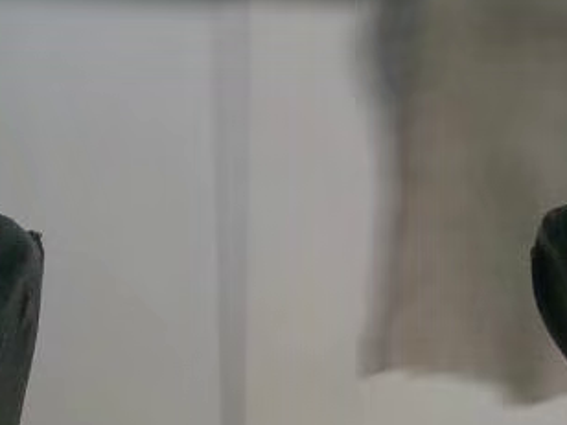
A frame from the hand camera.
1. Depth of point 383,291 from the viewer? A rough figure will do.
Looks like 378mm.
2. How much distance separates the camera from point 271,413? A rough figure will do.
449mm or so.
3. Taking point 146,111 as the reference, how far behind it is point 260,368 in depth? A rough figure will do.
Depth difference is 75mm.
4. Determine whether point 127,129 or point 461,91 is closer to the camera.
It's point 461,91.
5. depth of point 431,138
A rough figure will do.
I'd estimate 319mm.
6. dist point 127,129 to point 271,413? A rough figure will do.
They're about 196mm apart.
